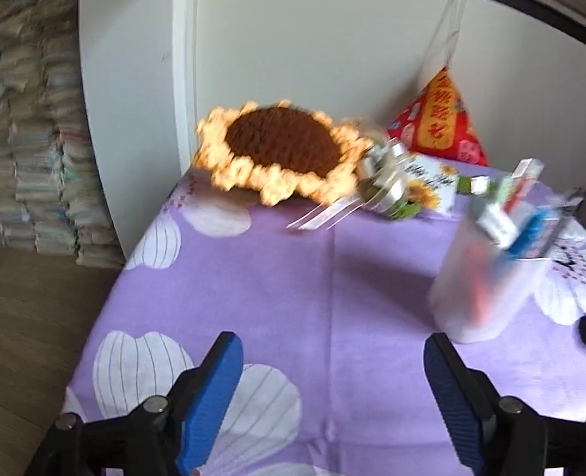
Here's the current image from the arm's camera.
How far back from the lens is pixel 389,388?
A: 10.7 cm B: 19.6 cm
B
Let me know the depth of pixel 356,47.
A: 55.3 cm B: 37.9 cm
A
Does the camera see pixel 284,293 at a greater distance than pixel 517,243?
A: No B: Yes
B
